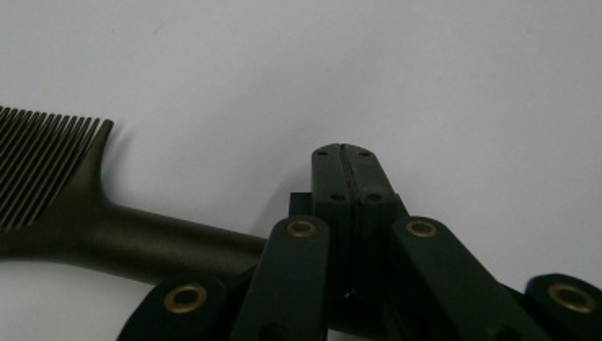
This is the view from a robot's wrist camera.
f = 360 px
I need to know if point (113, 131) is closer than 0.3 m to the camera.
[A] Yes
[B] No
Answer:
[A]
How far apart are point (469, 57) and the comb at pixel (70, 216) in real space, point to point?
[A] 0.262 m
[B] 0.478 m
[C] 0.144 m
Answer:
[C]
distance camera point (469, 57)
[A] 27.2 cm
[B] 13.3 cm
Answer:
[B]
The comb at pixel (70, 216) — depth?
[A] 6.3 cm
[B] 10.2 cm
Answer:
[B]
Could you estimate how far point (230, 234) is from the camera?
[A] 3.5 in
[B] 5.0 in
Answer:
[A]
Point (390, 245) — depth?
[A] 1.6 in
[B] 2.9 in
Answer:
[B]
